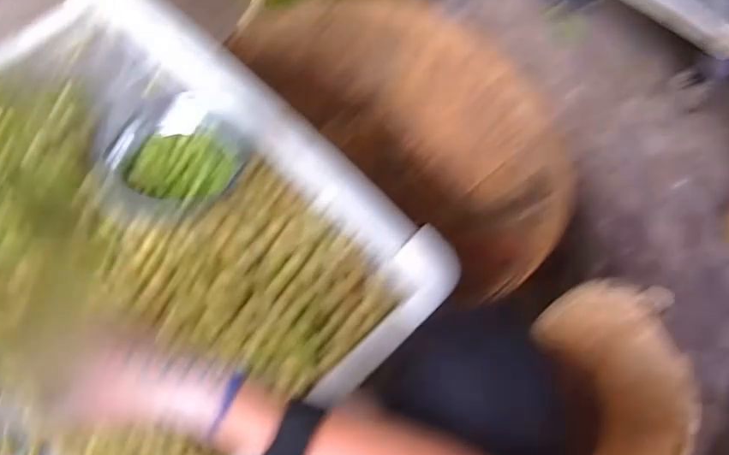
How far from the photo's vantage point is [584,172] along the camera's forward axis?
40.57 inches

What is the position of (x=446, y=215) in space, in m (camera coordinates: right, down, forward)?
(0.142, -0.021, 0.900)

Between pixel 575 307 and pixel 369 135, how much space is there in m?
0.50

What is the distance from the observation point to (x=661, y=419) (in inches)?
26.16

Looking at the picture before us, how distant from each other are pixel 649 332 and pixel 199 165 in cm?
64.5

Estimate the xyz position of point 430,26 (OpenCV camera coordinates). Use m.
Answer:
(0.128, -0.357, 0.895)

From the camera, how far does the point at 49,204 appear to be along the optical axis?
18.33 inches

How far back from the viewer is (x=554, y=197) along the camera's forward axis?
0.75 meters

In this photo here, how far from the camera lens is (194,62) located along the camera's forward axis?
22.38 inches

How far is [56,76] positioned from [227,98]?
8.54 inches

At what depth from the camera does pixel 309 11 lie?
84.2 cm

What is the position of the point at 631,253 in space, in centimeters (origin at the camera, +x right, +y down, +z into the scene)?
(56.5, 5.1, 100.4)

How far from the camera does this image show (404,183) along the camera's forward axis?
37.80 inches

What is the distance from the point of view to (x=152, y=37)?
0.59 meters

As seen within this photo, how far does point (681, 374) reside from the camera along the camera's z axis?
644 mm
